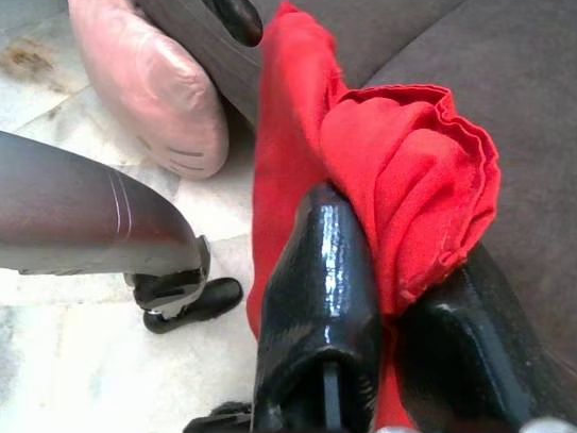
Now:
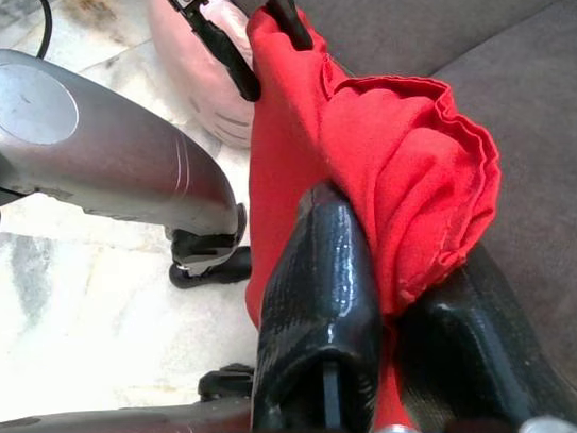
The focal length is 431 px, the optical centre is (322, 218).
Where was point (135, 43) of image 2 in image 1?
[76, 90]
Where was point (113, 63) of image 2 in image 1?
[55, 114]
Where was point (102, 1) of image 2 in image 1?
[35, 53]
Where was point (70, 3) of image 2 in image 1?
[2, 59]
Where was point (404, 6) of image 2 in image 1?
[336, 12]
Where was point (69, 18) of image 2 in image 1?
[2, 75]
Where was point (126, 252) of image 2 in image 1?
[96, 306]
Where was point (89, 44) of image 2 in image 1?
[27, 98]
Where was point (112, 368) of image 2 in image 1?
[96, 432]
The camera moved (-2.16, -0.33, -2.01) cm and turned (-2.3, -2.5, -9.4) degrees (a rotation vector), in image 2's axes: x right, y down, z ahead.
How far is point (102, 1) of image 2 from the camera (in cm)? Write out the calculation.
Same point in image 1: (35, 53)
Lens distortion: small
Corrected for the turn = (35, 53) rotated by (2.3, 2.5, 9.4) degrees = (88, -6)
Parallax in x = 88 - 102 = -14 px
Pixels from centre = 88 - 322 = -234 px
Depth = (focal length × move right - pixels from centre × move ahead) / parallax = (431 × (-2.16) - (-234) × (-2.01)) / (-14) = (-930.96 - 470.34) / (-14) = -1401.3 / (-14) = 100.1 cm
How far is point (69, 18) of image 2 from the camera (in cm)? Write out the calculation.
Same point in image 1: (2, 75)
Lens distortion: small
Corrected for the turn = (2, 75) rotated by (2.3, 2.5, 9.4) degrees = (54, 12)
Parallax in x = 54 - 69 = -15 px
Pixels from centre = 54 - 322 = -268 px
Depth = (focal length × move right - pixels from centre × move ahead) / parallax = (431 × (-2.16) - (-268) × (-2.01)) / (-15) = (-930.96 - 538.68) / (-15) = -1469.64 / (-15) = 98.0 cm
